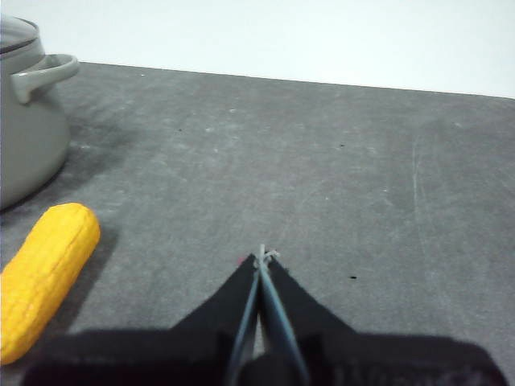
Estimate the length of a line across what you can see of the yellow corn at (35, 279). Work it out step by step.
Actual size ≈ 4.0 cm
Edges: (9, 263), (63, 297)
Apparent size = sqrt((63 - 9)^2 + (297 - 263)^2) = 64 px
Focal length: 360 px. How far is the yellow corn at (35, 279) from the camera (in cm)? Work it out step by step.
Distance from the camera = focal length * actual size / apparent size = 360 * 4.0 / 64 = 22.5 cm
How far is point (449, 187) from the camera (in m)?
0.408
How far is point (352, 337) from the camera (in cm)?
5.8
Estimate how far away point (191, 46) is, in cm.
71.5
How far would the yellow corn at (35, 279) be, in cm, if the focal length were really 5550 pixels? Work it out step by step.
Distance from the camera = focal length * actual size / apparent size = 5550 * 4.0 / 64 = 346.9 cm
